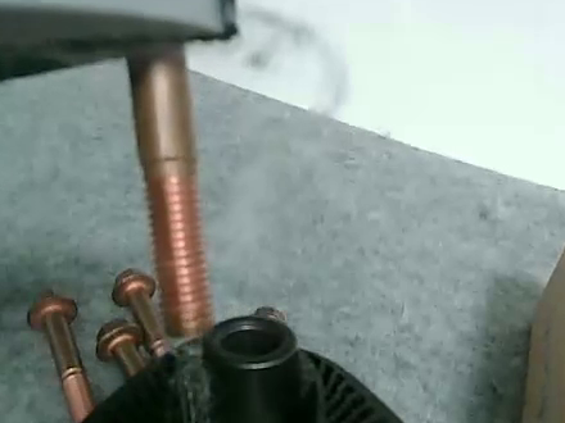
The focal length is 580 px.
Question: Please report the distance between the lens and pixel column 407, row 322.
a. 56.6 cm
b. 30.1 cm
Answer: b. 30.1 cm

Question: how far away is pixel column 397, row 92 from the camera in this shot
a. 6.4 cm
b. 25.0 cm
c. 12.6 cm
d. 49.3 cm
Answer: d. 49.3 cm

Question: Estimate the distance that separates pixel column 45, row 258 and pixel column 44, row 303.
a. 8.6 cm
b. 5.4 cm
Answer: b. 5.4 cm

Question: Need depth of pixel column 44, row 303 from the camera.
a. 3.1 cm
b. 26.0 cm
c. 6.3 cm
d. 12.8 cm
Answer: b. 26.0 cm

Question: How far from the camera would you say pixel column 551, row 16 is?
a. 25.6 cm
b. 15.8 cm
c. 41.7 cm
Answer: c. 41.7 cm

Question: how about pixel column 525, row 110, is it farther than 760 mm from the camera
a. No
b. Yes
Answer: a. No

